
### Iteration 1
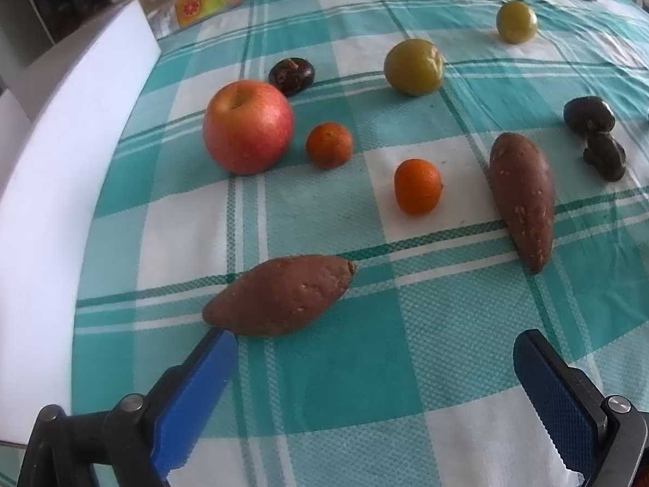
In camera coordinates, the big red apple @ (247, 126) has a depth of 192 mm.

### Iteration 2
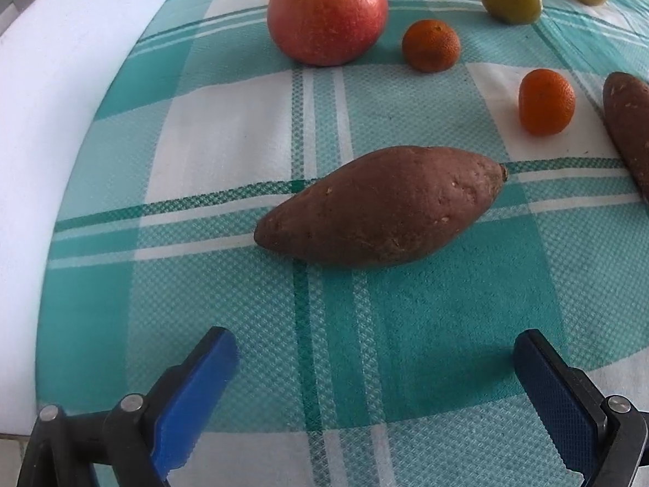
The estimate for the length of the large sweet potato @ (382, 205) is 75 mm.
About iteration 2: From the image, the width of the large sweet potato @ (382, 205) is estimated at 36 mm.
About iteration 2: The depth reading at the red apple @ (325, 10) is 133 mm.
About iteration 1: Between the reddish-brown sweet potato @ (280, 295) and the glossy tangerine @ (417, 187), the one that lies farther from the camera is the glossy tangerine.
